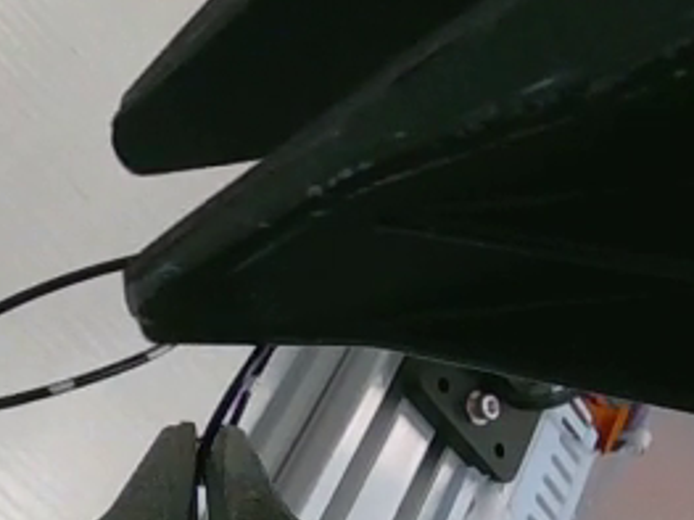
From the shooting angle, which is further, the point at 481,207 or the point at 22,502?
the point at 22,502

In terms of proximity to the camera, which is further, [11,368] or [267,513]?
[11,368]

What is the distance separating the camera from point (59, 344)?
0.30 m

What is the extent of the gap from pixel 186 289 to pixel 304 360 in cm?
25.9

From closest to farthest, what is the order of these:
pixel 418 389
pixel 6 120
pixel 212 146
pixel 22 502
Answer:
1. pixel 212 146
2. pixel 22 502
3. pixel 6 120
4. pixel 418 389

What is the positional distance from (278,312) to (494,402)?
314mm

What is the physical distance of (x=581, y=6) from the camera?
9.2 cm

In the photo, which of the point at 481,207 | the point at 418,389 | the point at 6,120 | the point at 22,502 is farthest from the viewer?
the point at 418,389

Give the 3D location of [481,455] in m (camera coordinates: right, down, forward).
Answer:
(0.052, 0.078, 0.416)

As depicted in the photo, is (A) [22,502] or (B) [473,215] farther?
(A) [22,502]

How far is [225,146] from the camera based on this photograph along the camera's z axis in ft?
0.45

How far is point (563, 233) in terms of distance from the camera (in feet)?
0.35

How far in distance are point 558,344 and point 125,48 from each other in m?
0.25

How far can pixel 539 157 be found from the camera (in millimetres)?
99

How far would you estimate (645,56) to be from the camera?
0.09 m

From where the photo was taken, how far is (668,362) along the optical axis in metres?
0.12

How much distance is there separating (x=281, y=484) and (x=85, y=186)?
12.2cm

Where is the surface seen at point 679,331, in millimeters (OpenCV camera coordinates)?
(36, 8, 118)

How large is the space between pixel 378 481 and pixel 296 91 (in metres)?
0.28

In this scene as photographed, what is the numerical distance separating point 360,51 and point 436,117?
0.097ft

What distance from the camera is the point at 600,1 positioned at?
3.60 inches

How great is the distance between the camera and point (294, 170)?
0.363 feet

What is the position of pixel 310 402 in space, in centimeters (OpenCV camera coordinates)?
(-1.4, 5.2, 37.3)
